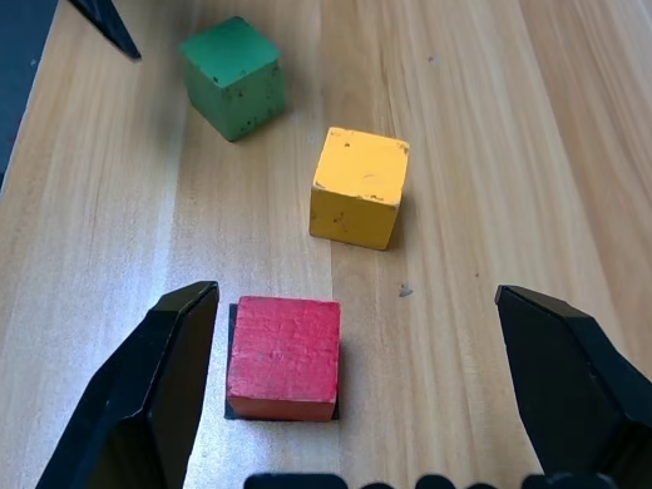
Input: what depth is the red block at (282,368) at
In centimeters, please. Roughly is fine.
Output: Roughly 18 centimeters
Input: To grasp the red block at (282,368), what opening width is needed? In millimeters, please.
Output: Roughly 40 millimeters
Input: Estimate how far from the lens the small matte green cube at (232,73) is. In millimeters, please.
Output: Roughly 248 millimeters
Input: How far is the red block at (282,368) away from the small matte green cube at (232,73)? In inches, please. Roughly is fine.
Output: Roughly 6 inches
